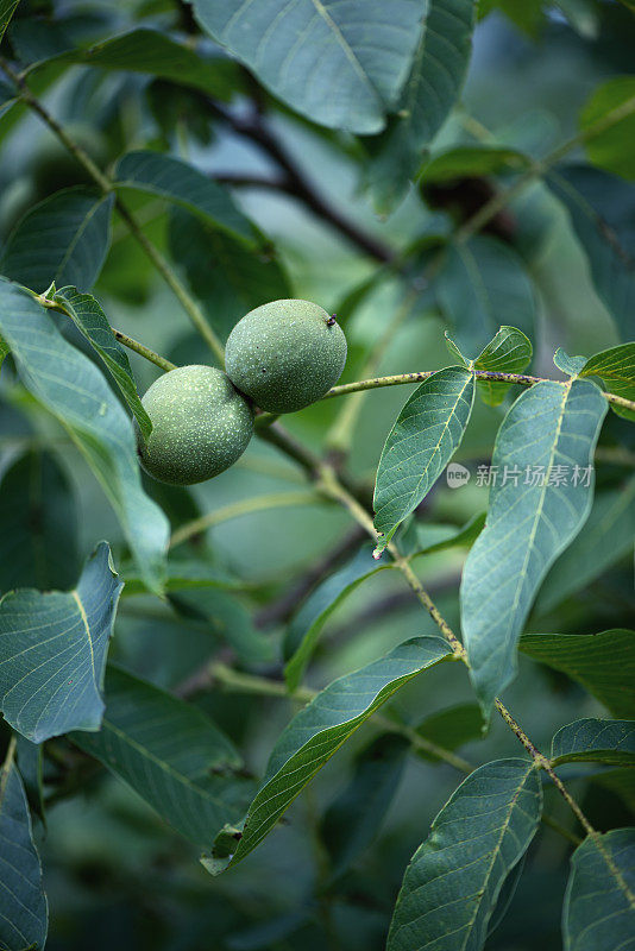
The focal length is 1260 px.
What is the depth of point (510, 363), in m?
0.491
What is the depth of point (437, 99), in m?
0.589
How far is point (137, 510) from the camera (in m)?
0.398
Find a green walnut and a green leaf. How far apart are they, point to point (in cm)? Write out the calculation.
Green walnut: at (285, 354), depth ≈ 47.7 cm
Green leaf: at (527, 521), depth ≈ 41.8 cm
Gap across the image ≈ 10.2 cm
Depth gap = 47.7 - 41.8 = 5.9 cm
Total distance = sqrt(gap across the image^2 + depth gap^2) = sqrt(10.2^2 + 5.9^2) = 11.8 cm
